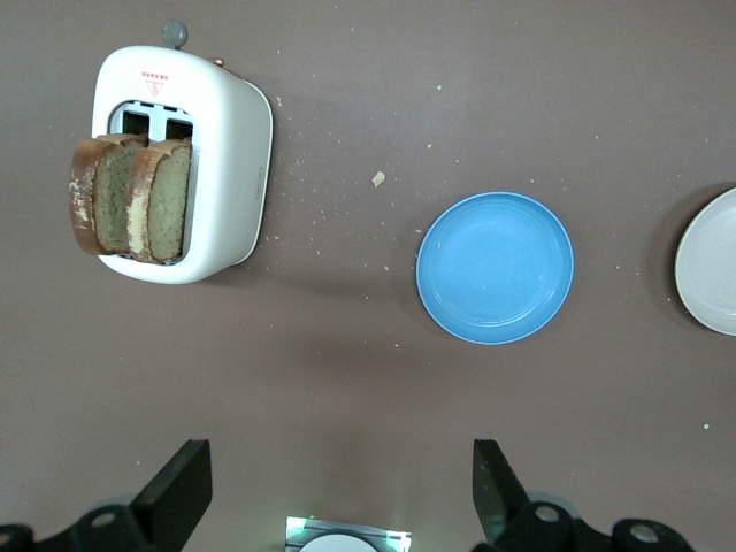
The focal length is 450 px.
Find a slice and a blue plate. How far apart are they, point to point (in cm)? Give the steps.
Slice: pixel (159, 175), depth ≈ 36.6 cm
Blue plate: pixel (495, 263), depth ≈ 58.4 cm
Difference across the image ≈ 34.3 cm
Depth difference = 58.4 - 36.6 = 21.8 cm
Straight-line distance = √(difference across the image² + depth difference²) = √(34.3² + 21.8²) = 40.6 cm
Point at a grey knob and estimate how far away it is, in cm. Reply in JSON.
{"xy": [175, 33], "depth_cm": 40.9}
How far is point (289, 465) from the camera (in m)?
0.673
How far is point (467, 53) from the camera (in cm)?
53.1
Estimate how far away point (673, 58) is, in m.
0.522
